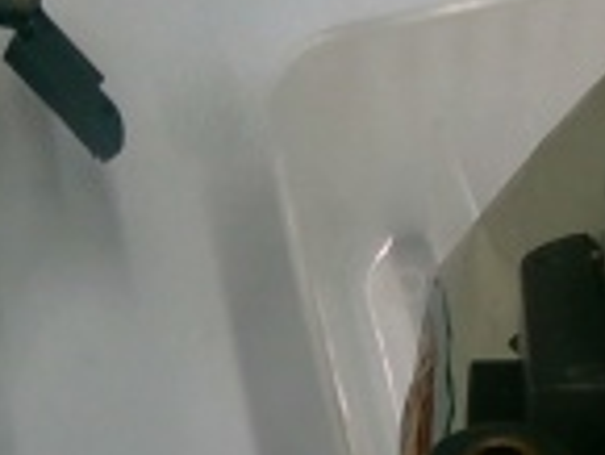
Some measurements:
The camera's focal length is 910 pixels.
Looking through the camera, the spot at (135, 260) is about 31 centimetres away.
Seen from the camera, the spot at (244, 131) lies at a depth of 33 centimetres.
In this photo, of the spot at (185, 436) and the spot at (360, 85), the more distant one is the spot at (185, 436).
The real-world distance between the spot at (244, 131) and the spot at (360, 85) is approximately 10 centimetres.
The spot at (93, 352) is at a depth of 29 centimetres.
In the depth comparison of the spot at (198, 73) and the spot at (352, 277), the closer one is the spot at (352, 277).
